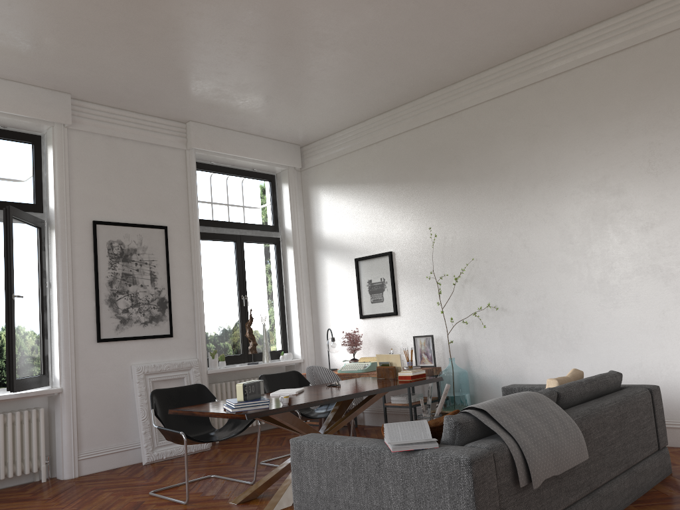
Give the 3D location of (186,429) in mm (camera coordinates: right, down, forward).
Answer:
(-1346, 1414, 5155)

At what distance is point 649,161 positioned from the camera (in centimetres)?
537

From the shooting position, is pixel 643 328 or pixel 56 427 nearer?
pixel 643 328

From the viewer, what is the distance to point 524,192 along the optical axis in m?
6.23

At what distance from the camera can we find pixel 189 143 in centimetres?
732

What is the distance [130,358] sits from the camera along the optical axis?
21.4 ft

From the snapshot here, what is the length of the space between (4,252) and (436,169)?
467cm

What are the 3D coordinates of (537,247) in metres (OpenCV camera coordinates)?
(2.05, -0.21, 6.11)

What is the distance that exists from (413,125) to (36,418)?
531 centimetres

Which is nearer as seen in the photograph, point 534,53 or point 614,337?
point 614,337

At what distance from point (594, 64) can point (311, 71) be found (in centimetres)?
283

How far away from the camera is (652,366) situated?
532 cm

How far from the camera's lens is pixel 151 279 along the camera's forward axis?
268 inches

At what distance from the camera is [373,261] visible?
7694 millimetres

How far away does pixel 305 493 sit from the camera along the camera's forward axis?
3.32 m

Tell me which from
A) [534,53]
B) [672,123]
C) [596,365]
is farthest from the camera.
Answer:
[534,53]

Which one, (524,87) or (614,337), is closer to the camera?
(614,337)

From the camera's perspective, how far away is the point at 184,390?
210 inches

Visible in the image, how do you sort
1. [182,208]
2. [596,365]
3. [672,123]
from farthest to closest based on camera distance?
[182,208] > [596,365] > [672,123]

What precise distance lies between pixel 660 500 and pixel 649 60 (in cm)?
384

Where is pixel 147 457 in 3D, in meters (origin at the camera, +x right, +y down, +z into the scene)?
(-2.06, 2.02, 6.28)

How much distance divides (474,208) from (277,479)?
367 centimetres

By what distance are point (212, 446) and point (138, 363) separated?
1.39m
